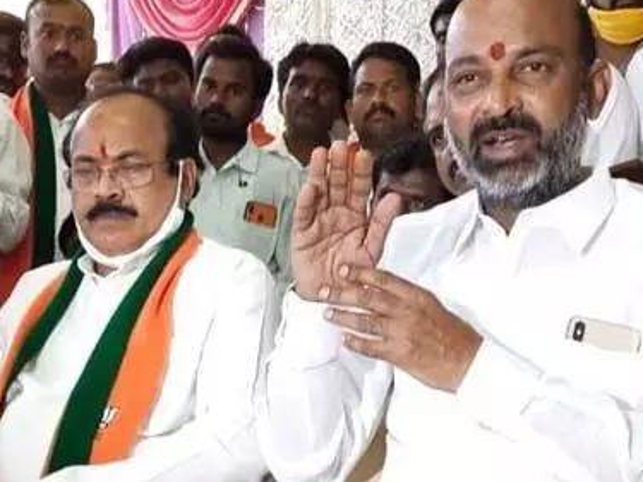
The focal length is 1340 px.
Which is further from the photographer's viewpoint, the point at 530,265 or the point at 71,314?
the point at 71,314

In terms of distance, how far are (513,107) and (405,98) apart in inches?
84.4

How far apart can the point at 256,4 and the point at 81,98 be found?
3440mm

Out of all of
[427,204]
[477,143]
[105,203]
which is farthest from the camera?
[427,204]

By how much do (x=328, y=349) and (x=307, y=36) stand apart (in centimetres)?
575

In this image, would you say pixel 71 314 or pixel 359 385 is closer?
pixel 359 385

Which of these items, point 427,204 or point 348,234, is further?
point 427,204

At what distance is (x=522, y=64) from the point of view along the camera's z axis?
215 centimetres

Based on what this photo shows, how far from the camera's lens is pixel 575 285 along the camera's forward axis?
2062 millimetres

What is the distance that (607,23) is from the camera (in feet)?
14.3

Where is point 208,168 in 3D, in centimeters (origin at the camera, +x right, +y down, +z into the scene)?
(-36, -23, 431)

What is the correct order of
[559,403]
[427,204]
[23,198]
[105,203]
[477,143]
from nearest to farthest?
1. [559,403]
2. [477,143]
3. [105,203]
4. [427,204]
5. [23,198]

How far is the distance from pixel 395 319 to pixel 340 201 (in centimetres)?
29

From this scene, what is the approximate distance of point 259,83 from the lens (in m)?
4.54

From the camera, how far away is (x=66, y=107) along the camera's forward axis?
4.69m

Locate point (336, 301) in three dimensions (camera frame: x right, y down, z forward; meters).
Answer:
(0.02, 0.09, 1.96)

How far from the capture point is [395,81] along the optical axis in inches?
168

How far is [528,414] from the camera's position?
1829mm

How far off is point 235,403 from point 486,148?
726 mm

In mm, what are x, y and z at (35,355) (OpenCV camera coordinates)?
(-603, 241, 2783)

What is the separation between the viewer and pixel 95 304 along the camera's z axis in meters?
2.78

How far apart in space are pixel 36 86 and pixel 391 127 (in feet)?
4.25

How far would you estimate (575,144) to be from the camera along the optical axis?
2.18m
